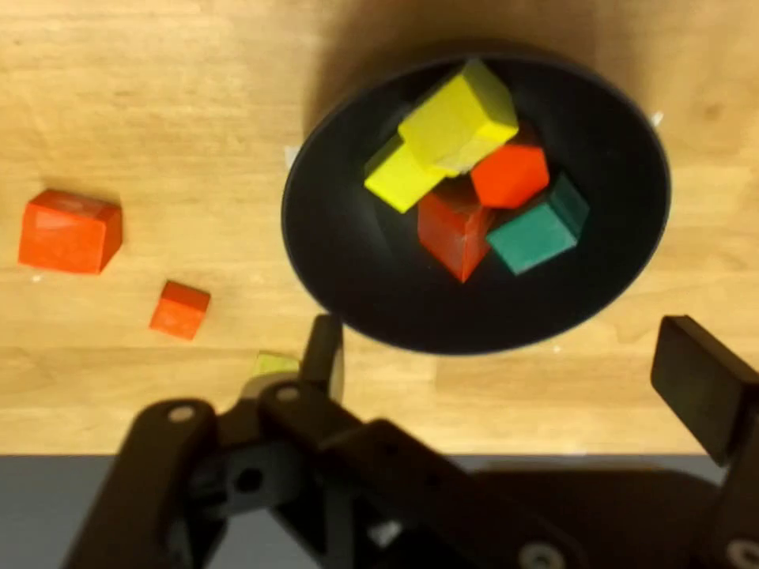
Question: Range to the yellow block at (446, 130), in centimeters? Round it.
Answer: 25 cm

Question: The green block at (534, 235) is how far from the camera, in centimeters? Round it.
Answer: 29 cm

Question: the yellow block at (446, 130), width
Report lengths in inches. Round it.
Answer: 2 in

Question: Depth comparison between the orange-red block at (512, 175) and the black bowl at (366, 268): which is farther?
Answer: the black bowl

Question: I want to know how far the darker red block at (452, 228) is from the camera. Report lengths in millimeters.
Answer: 297 mm

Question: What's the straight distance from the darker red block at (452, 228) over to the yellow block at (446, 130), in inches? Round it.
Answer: 2 in

